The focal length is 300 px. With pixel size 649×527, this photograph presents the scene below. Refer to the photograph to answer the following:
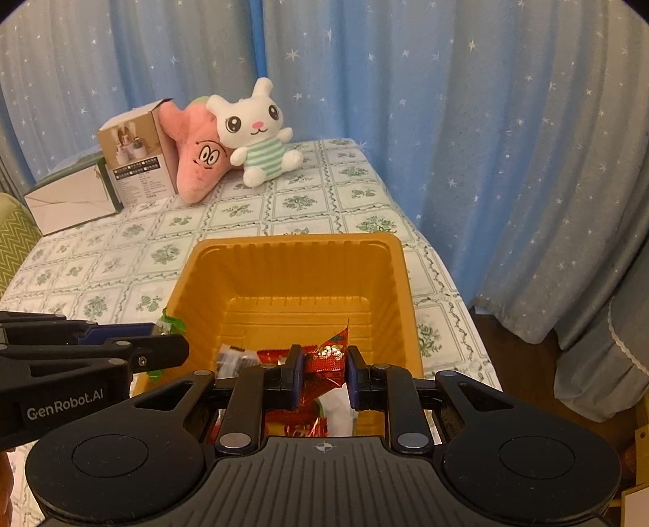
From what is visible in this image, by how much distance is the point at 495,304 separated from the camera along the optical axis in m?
1.110

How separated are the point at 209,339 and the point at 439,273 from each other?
10.64 inches

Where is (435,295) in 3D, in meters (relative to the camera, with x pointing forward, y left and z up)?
(0.324, -0.125, -0.016)

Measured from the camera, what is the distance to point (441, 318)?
0.989ft

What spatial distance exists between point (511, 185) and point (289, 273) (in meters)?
0.766

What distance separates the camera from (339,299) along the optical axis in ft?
1.083

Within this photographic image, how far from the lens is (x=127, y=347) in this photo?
109 millimetres

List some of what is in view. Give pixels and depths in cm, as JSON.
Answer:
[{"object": "red candy", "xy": [331, 357], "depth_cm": 13.3}, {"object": "orange tray", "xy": [400, 284], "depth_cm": 25.4}]

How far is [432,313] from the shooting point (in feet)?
1.007

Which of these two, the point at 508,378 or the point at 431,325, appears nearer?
the point at 431,325

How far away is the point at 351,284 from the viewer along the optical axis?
0.323 metres

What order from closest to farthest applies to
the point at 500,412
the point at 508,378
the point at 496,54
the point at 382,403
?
the point at 500,412, the point at 382,403, the point at 496,54, the point at 508,378

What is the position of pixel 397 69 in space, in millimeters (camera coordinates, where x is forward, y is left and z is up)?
(572, -174, 496)

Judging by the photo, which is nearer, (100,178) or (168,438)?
(168,438)

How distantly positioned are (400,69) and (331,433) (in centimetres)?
72.9

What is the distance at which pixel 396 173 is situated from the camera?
0.779m

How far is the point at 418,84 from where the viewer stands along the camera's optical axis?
0.588 m

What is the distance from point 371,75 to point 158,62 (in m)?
0.569
